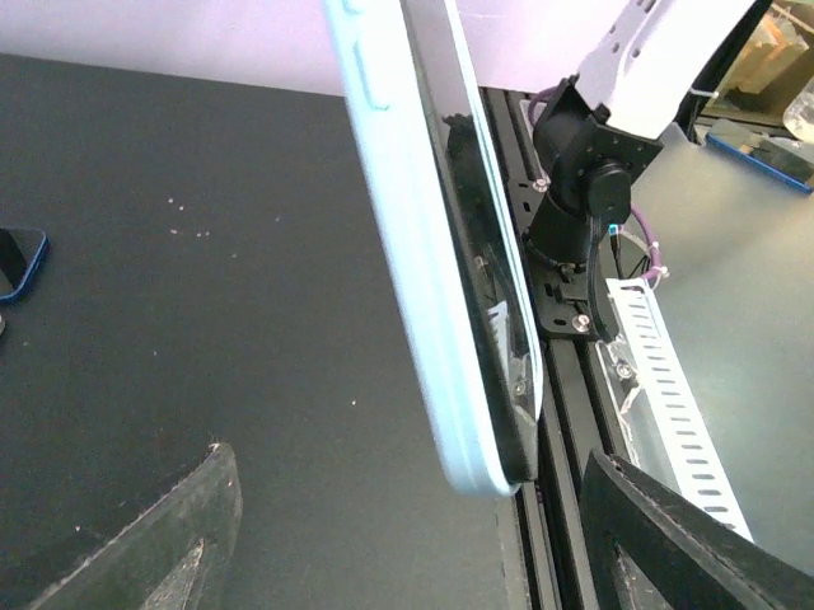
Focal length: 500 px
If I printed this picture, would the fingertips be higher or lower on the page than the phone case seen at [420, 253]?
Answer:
The fingertips are lower in the picture.
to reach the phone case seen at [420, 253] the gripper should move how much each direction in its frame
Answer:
The fingertips need to go 0.1 inches right, 1.6 inches up and 0.6 inches forward.
